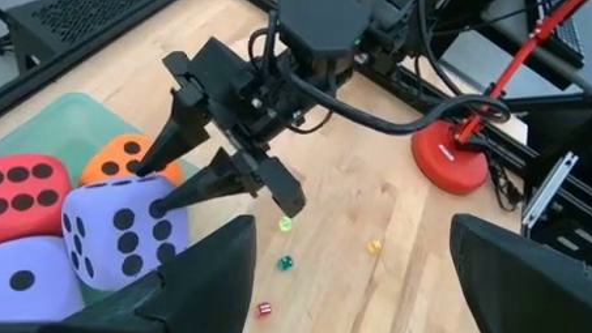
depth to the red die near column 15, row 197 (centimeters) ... 38.4
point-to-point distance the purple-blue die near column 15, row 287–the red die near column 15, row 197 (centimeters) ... 8.2
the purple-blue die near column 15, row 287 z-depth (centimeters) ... 34.9
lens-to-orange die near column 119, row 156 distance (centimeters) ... 44.0
